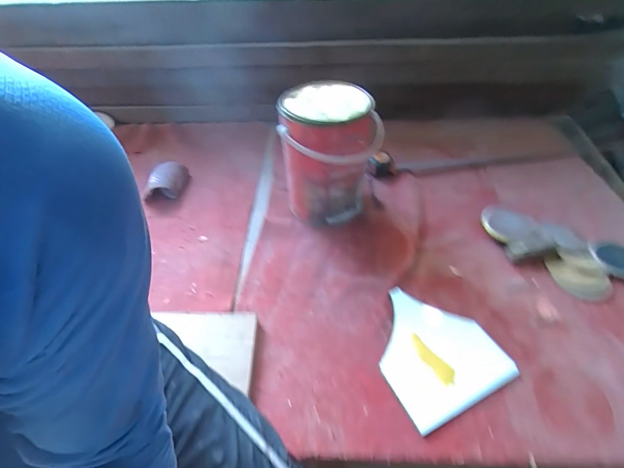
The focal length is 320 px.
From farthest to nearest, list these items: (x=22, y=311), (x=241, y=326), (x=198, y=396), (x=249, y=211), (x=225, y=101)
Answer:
1. (x=225, y=101)
2. (x=249, y=211)
3. (x=241, y=326)
4. (x=198, y=396)
5. (x=22, y=311)

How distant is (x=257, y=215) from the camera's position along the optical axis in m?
0.75

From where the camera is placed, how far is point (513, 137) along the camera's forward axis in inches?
39.31

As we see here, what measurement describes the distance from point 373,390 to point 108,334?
0.41 meters

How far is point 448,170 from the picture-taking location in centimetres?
86.7

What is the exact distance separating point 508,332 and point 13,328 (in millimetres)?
637

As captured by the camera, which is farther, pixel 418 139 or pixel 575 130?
pixel 575 130

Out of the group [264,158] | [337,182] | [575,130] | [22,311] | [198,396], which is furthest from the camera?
[575,130]

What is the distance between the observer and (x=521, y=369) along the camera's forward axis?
0.51 m

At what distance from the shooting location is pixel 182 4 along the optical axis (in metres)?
0.86

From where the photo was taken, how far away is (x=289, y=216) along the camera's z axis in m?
0.74

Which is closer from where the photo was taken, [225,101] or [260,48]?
[260,48]

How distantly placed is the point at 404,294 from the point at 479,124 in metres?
0.76

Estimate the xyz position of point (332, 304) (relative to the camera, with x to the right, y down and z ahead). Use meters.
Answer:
(0.037, 0.128, 0.586)

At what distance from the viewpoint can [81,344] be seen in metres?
0.16

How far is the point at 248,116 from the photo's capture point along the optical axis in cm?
108.2

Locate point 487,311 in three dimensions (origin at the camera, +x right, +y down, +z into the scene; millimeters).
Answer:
(316, 139, 582)

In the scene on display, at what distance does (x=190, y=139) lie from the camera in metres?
0.99

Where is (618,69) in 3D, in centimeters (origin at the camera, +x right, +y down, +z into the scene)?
(120.5, -64.7, 127.1)

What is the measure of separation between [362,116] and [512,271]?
1.360ft

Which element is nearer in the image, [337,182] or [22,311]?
[22,311]

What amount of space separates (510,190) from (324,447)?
722 millimetres
